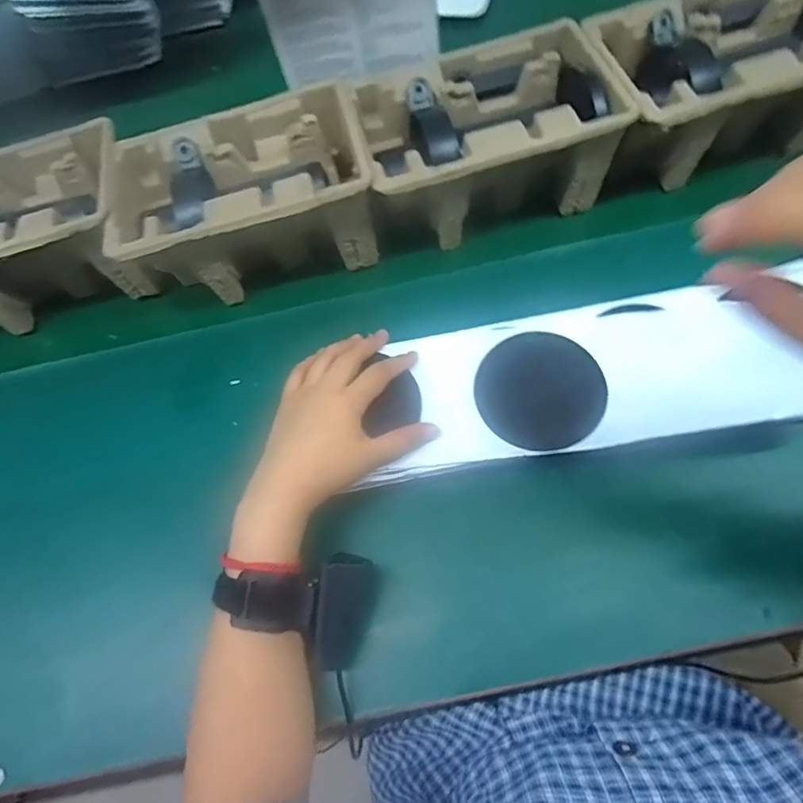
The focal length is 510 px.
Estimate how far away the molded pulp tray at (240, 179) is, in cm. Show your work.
Edges: (103, 244), (369, 167)
Actual span ≈ 26.0 cm
Span in pixels = sqrt((369 - 103)^2 + (244 - 167)^2) = 277 px
Depth = focal length * actual span / span in pixels = 510 * 26.0 / 277 = 47.9 cm
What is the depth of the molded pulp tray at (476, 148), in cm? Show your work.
Edges: (372, 188), (637, 109)
Actual span ≈ 25.9 cm
Span in pixels = sqrt((637 - 372)^2 + (188 - 109)^2) = 277 px
Depth = focal length * actual span / span in pixels = 510 * 25.9 / 277 = 47.7 cm
